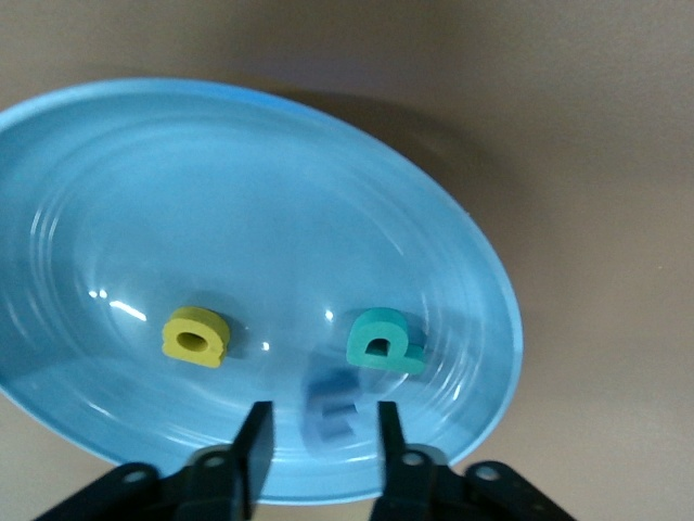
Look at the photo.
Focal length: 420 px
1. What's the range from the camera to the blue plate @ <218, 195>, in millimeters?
133
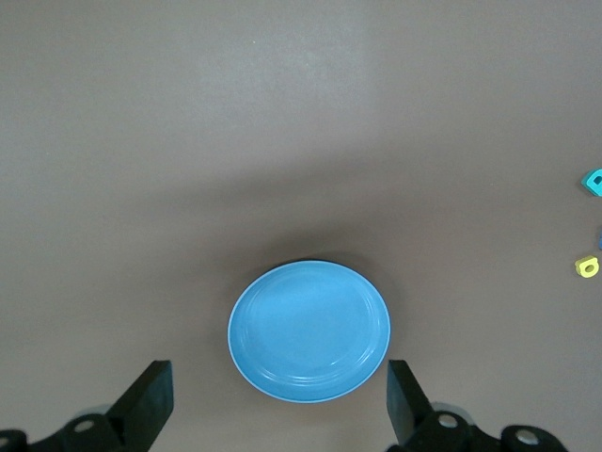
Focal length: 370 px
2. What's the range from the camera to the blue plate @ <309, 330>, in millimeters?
463
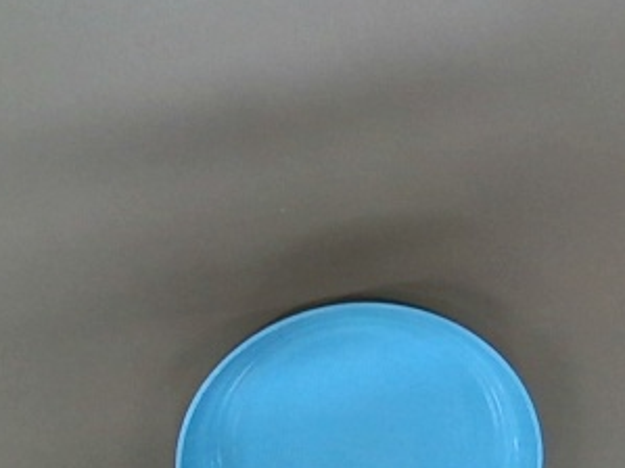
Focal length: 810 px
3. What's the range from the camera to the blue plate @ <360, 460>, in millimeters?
458
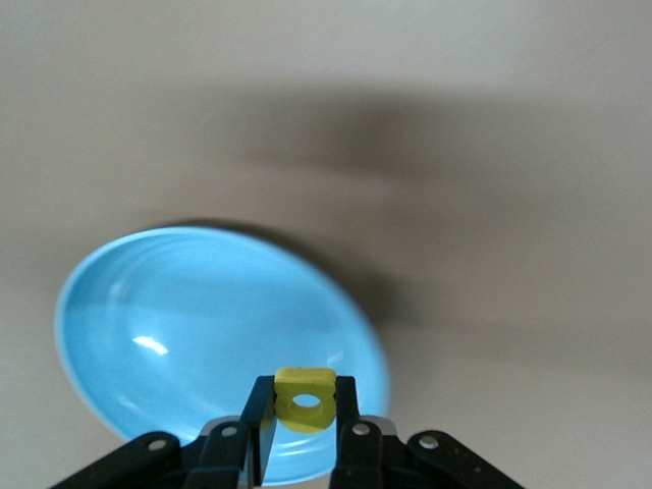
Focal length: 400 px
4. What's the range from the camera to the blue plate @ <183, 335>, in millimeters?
253
